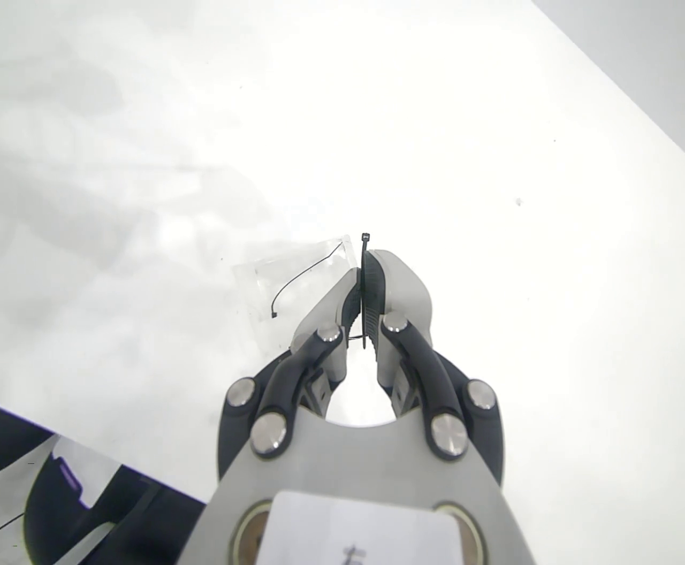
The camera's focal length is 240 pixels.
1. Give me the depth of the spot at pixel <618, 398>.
29.2 centimetres
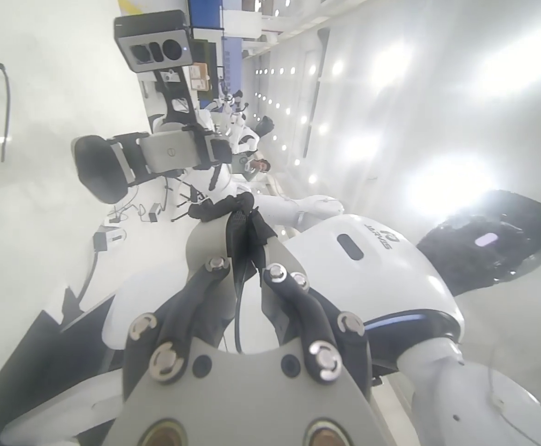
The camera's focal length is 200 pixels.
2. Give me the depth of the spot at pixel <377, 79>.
390.3 centimetres
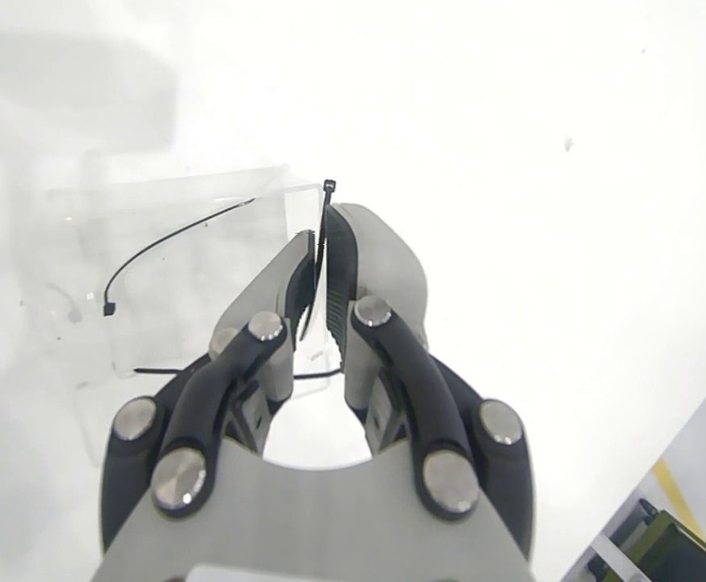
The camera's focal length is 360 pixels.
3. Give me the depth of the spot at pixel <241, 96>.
14.2 centimetres
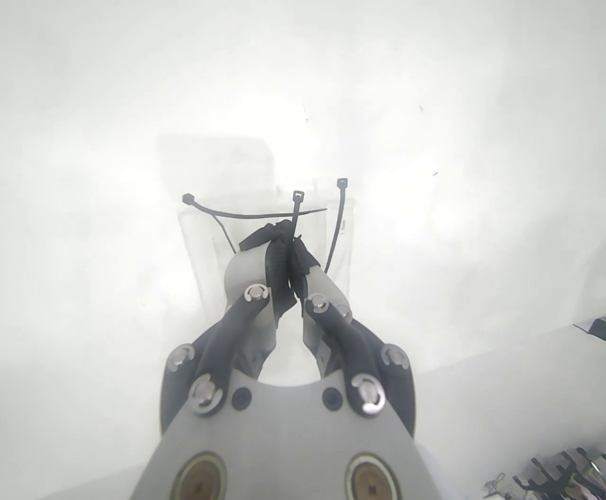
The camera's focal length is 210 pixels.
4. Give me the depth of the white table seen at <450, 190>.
17.0 centimetres
